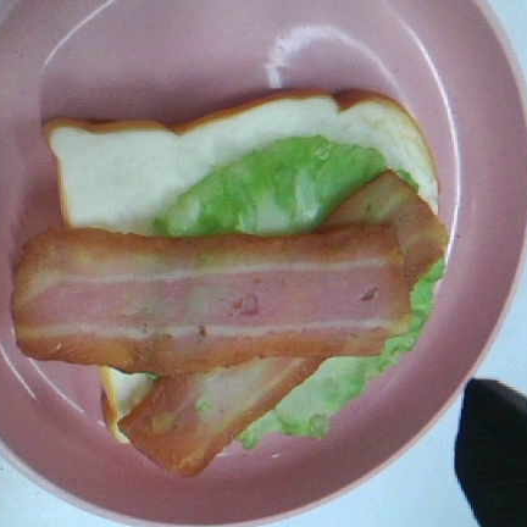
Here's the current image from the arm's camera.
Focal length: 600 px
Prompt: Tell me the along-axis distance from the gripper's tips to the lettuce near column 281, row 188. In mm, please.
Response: 84

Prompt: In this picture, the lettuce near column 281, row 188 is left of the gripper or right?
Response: right

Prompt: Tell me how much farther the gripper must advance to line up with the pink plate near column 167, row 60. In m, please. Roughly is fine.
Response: 0.10

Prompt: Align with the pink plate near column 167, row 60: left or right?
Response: left

